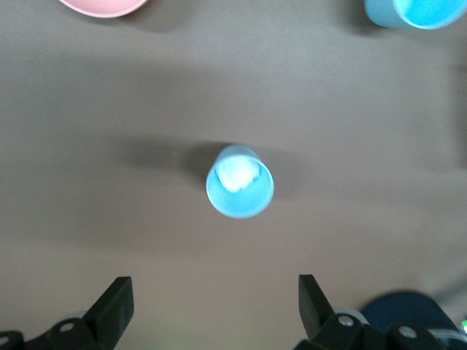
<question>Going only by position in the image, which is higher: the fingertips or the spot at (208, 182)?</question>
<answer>the spot at (208, 182)</answer>
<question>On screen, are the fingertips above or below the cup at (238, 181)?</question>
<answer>below</answer>
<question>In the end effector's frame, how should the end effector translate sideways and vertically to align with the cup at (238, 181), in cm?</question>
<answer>1.8 centimeters to the right and 2.6 centimeters up</answer>
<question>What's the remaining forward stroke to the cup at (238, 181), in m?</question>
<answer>0.223 meters</answer>
